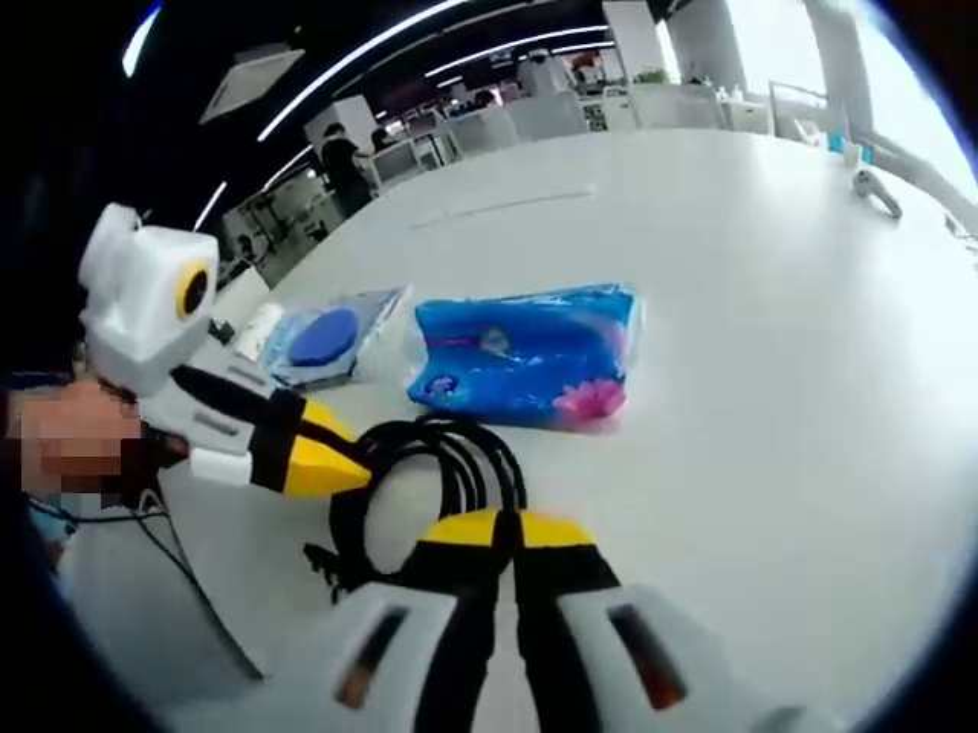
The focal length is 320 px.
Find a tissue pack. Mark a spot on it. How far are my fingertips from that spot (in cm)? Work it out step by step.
Where the fingertips would meet: pixel (528, 502), depth ≈ 12.8 cm
Tissue pack: pixel (526, 361), depth ≈ 18.6 cm
Forward = object depth - fingertip depth = 18.6 - 12.8 = 5.8 cm
Right of the fingertips ≈ 0.3 cm
Down from the fingertips ≈ -6.1 cm
Straight-line distance = √(forward² + right² + down²) = √(5.8² + 0.3² + (-6.1)²) = 8.4 cm
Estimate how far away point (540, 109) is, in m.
1.073
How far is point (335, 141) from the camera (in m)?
2.436
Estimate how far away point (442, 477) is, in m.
0.157
